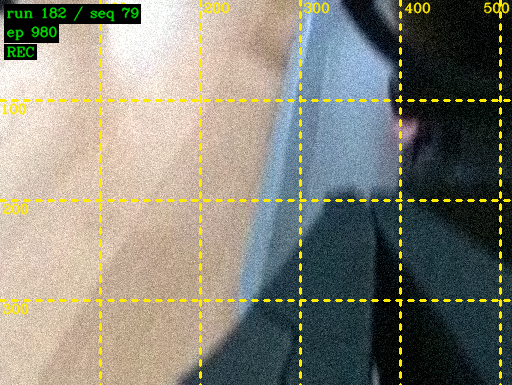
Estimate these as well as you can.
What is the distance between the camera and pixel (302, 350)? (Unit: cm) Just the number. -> 6.6
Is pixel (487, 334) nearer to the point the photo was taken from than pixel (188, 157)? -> Yes.
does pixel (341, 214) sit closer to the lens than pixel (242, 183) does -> Yes.
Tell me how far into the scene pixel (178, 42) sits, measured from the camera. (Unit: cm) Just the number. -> 59.0
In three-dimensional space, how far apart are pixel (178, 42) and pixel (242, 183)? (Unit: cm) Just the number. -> 19.0
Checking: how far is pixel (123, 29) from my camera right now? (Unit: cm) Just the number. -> 60.3
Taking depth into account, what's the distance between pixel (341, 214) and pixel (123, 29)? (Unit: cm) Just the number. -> 53.1
